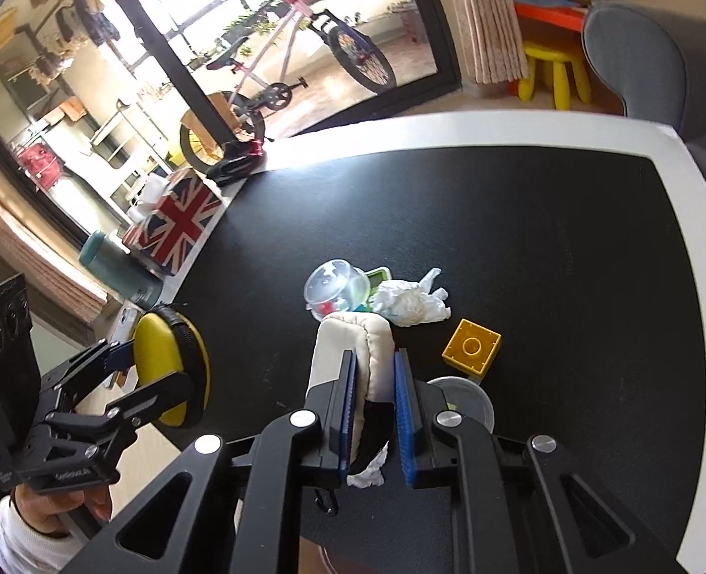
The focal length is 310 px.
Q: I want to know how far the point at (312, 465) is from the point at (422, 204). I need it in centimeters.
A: 29.4
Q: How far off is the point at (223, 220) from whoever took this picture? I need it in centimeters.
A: 48.2
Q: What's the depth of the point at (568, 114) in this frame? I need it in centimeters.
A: 30.2
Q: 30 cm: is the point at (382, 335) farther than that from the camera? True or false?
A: false
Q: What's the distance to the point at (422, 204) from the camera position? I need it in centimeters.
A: 31.6
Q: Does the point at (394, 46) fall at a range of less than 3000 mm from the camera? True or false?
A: true
